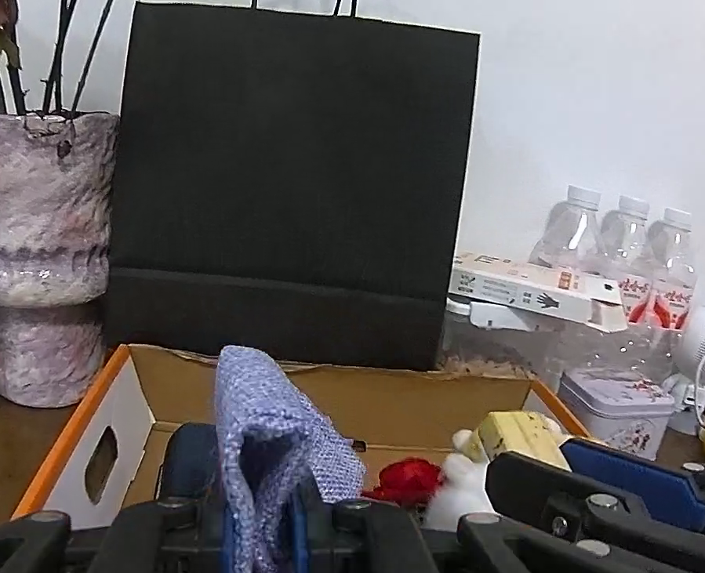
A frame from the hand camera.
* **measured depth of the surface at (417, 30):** 0.387 meters
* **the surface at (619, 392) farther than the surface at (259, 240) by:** 0.065 meters
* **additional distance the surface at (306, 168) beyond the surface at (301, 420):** 0.289 meters
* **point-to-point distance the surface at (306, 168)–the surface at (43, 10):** 0.305 meters
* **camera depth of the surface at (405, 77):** 0.395 meters
